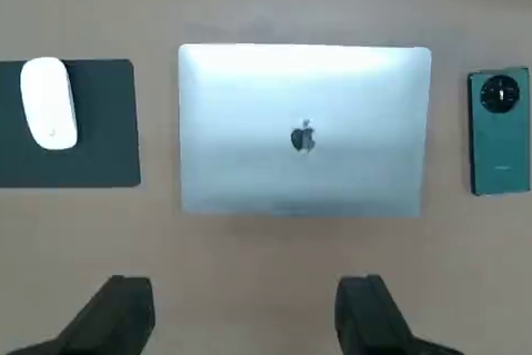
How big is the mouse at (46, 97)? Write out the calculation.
Physical size ≈ 11.1 cm
Endpoints: (40, 58), (56, 149)
Apparent size = √((56 − 40)² + (149 − 58)²) = 92 px
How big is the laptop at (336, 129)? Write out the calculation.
Physical size ≈ 30.6 cm
Endpoints: (179, 128), (426, 131)
Apparent size = √((426 − 179)² + (131 − 128)²) = 247 px
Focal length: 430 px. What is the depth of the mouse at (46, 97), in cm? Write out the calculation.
Distance = focal length × physical size / apparent size = 430 × 11.1 / 92 = 51.9 cm
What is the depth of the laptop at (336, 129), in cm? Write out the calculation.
Distance = focal length × physical size / apparent size = 430 × 30.6 / 247 = 53.3 cm
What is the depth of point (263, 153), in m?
0.539
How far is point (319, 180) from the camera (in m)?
0.545
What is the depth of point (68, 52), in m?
0.528
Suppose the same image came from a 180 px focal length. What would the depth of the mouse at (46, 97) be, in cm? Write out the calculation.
Distance = focal length × physical size / apparent size = 180 × 11.1 / 92 = 21.7 cm
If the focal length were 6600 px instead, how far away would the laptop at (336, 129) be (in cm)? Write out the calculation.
Distance = focal length × physical size / apparent size = 6600 × 30.6 / 247 = 817.7 cm
